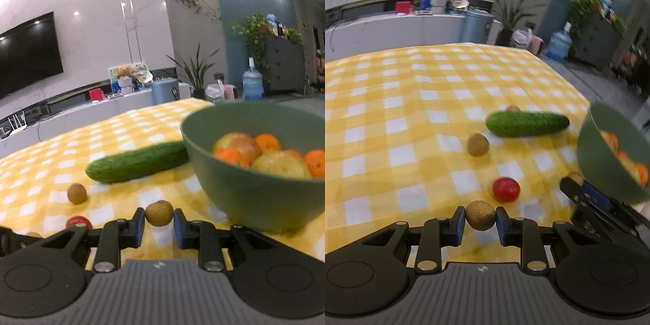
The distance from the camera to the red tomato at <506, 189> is 7.6 inches.
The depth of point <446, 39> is 53.8 inches.
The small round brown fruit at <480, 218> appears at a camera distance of 5.1 inches.
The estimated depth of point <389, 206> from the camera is 6.5 inches.
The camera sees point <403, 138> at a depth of 8.6 inches.
